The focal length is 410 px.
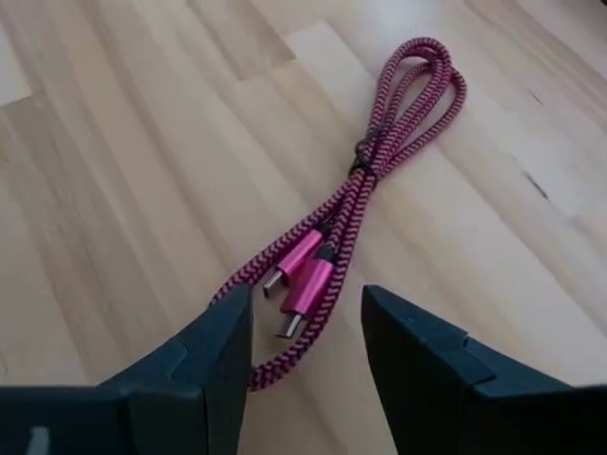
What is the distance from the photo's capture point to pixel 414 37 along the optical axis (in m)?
0.181

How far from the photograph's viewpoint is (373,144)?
145 millimetres

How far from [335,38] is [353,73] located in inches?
0.78

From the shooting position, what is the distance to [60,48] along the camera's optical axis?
15.1 centimetres

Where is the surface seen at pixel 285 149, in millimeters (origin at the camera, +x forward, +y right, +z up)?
(148, -7, 28)

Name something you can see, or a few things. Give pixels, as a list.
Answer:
- maroon cable (359, 202)

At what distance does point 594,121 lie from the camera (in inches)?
6.97

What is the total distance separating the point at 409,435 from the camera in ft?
0.262

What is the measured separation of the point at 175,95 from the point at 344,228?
81 millimetres

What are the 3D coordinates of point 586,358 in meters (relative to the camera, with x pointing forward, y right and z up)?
(0.135, 0.090, -0.042)

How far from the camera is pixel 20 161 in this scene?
0.427ft

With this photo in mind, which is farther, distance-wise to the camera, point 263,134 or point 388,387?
point 263,134

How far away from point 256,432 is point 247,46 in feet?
0.465

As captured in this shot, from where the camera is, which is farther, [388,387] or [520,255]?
[520,255]

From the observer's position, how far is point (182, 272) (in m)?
0.124

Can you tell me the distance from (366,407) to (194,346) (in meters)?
0.070

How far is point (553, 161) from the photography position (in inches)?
6.50

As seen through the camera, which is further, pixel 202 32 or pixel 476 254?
pixel 202 32
